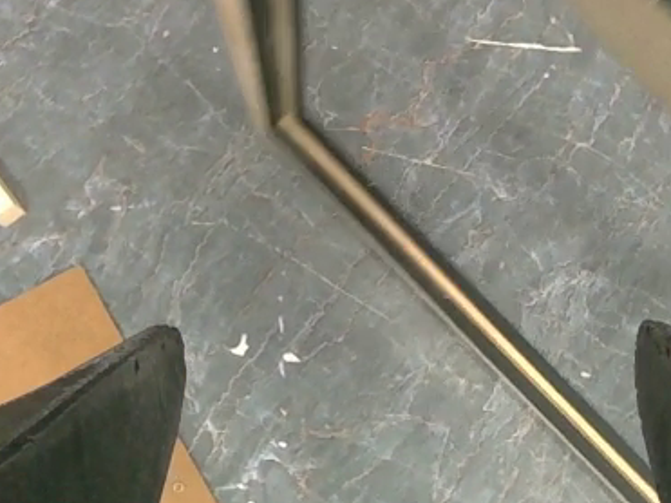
The camera's distance to the spot at 93,312 comes out to 38.4 centimeters.
The spot at 445,261 has a depth from the camera of 41.5 centimeters.
The spot at 2,297 is at a depth of 38.4 centimeters.
In this image, the depth of the spot at 333,113 is roughly 41.9 centimeters.
